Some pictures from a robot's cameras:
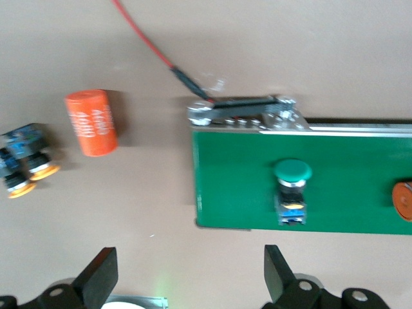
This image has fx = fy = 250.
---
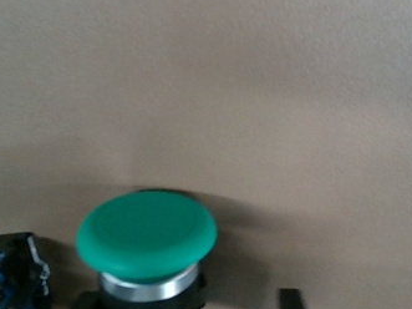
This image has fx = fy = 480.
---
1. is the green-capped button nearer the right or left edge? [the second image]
left
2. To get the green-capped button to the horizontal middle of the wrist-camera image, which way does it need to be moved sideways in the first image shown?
left
